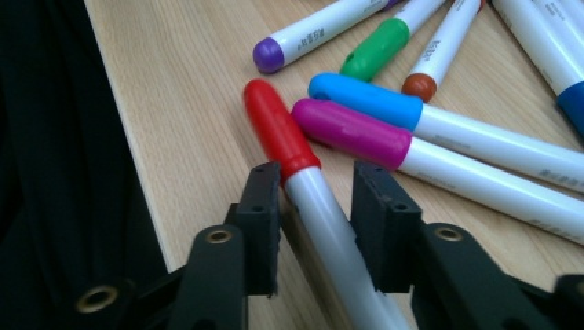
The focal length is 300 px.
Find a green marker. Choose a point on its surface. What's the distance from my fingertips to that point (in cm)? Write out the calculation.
Where the fingertips would meet: pixel (315, 182), depth ≈ 11.2 cm
Green marker: pixel (373, 52), depth ≈ 14.0 cm
Ahead = object depth - fingertip depth = 14.0 - 11.2 = 2.8 cm
Right of the fingertips ≈ 3.0 cm
Down from the fingertips ≈ -5.9 cm
Total distance = √(ahead² + right² + down²) = √(2.8² + 3.0² + (-5.9)²) = 7.2 cm
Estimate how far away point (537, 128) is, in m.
0.148
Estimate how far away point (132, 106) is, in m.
0.129
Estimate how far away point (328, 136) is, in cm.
12.2
